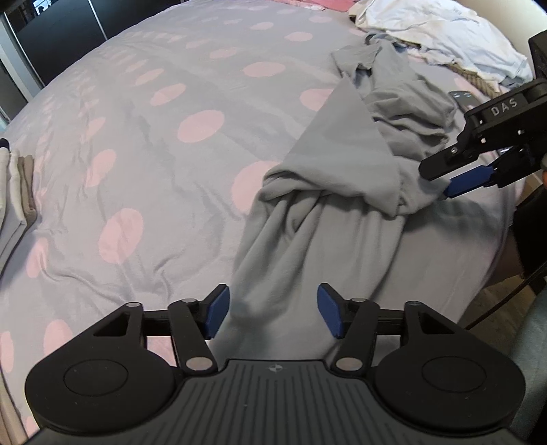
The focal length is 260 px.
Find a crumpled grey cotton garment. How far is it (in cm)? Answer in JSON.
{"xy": [345, 192], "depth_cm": 21.9}
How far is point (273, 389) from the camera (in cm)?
5.4
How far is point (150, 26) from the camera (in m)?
0.82
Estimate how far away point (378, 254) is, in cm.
21.8
